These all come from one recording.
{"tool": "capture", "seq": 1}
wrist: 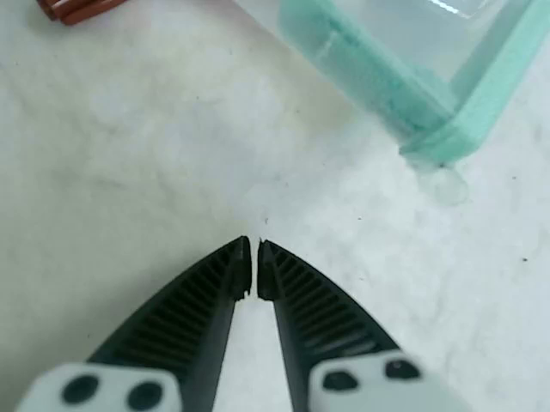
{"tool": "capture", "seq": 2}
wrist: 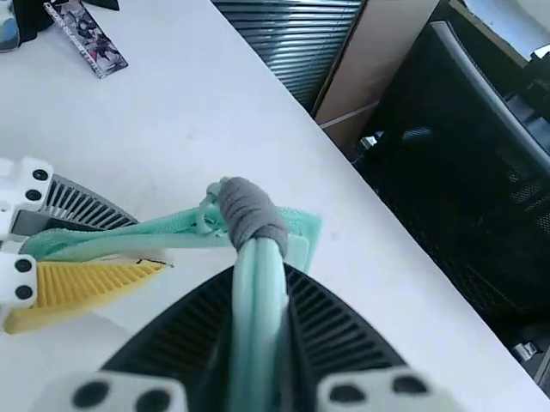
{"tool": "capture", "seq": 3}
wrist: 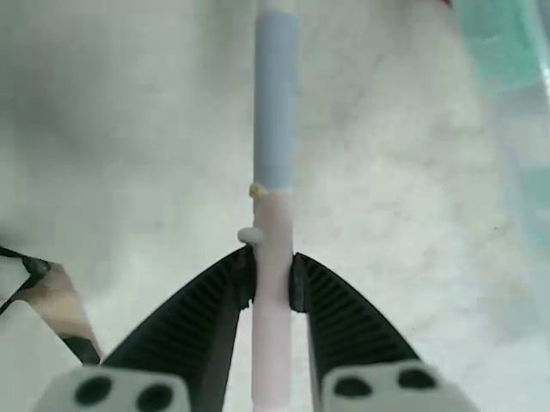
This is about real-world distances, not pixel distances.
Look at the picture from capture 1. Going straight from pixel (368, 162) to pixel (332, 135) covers 2.1 centimetres.
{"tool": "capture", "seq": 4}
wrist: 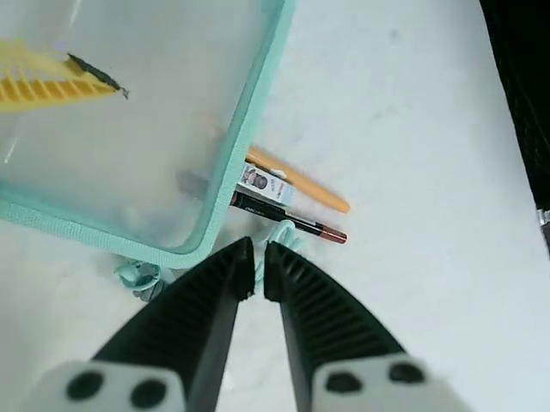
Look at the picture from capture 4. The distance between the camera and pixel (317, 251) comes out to 31.0 centimetres.
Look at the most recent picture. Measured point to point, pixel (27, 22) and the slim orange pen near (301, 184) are 20.6 centimetres apart.
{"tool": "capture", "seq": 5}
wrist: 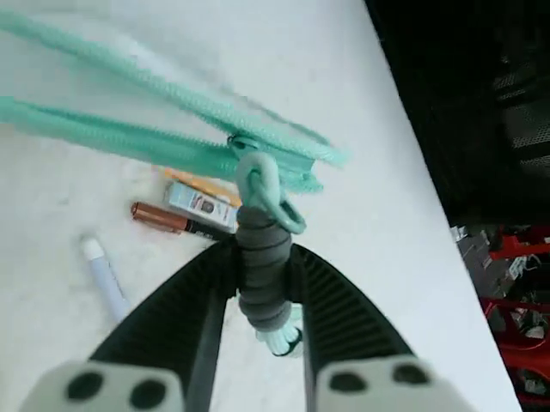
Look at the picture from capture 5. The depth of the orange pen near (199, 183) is 33.0 centimetres.
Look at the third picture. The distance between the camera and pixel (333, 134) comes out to 15.7 centimetres.
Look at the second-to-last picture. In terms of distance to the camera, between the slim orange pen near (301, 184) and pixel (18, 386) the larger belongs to the slim orange pen near (301, 184).
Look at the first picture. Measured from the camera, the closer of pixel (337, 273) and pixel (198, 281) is pixel (198, 281).
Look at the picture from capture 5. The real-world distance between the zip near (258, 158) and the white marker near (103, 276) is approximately 19.8 centimetres.
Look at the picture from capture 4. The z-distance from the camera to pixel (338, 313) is 10.4 centimetres.
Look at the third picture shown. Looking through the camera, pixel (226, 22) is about 14.1 centimetres away.
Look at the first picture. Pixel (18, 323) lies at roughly 14.4 centimetres from the camera.
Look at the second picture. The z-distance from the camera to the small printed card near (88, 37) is 49.0 centimetres.
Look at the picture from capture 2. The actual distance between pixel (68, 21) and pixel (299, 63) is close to 77.9 centimetres.
